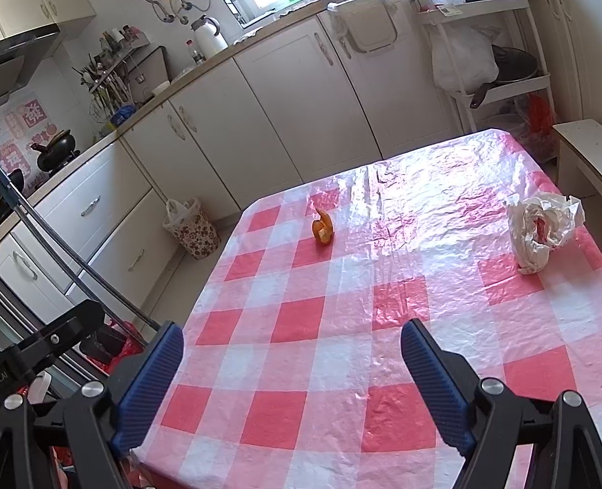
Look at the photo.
- From the camera's point of view, is the point at (x=79, y=328) or the crumpled wrapper at (x=540, y=228) farther away?
A: the point at (x=79, y=328)
B: the crumpled wrapper at (x=540, y=228)
- B: the crumpled wrapper at (x=540, y=228)
- Please compute the straight-line distance between the point at (x=406, y=370) and the crumpled wrapper at (x=540, y=228).
A: 31 centimeters
B: 18 centimeters
- B: 18 centimeters
- Measure the straight-line distance from the point at (x=164, y=487) to the point at (x=267, y=216).
A: 45 centimeters
B: 22 centimeters
- A: 45 centimeters
- How far away does the point at (x=259, y=92) sit from the point where this was shot?
A: 245 centimeters
B: 115 centimeters
- B: 115 centimeters
- Distance of the point at (x=267, y=216) from the lens?
A: 102 centimeters
B: 55 centimeters
- B: 55 centimeters
- Quick one: depth of the point at (x=164, y=487)?
A: 15 centimeters
B: 23 centimeters
- B: 23 centimeters
- Guess how far the point at (x=406, y=370) is from the lens.
A: 7 centimeters
B: 4 centimeters
C: 23 centimeters
D: 13 centimeters
- C: 23 centimeters
